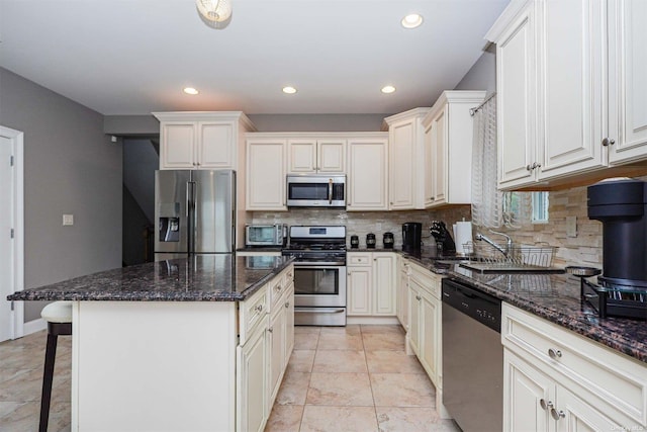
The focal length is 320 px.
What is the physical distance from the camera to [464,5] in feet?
6.81

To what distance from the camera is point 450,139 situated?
2666 mm

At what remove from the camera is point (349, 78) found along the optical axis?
3125 millimetres

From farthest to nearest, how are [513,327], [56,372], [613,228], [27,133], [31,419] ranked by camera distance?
[27,133]
[56,372]
[31,419]
[513,327]
[613,228]

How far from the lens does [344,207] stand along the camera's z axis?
390cm

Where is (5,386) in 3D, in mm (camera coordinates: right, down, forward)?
(-2213, 1189, 2197)

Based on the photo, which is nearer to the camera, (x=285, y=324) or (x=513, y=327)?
(x=513, y=327)

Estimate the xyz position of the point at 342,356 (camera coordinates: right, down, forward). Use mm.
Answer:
(162, 1219, 2738)

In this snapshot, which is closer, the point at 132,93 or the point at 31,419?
the point at 31,419

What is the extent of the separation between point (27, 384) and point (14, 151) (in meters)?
2.23

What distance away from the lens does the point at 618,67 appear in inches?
40.8

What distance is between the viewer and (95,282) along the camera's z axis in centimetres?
137

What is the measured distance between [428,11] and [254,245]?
2905 millimetres

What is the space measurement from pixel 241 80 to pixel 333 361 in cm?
280

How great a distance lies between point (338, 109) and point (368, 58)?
1290mm

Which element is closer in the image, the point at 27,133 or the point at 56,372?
the point at 56,372

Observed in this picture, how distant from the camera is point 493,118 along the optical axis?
2291mm

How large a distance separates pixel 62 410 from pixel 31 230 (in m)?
2.18

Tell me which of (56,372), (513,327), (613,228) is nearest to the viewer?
(613,228)

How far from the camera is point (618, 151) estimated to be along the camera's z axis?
3.49ft

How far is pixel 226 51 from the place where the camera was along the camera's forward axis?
2.65 metres

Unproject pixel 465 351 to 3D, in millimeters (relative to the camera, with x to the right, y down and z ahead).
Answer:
(686, 654, 1524)

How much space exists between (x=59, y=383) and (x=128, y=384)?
5.17 ft
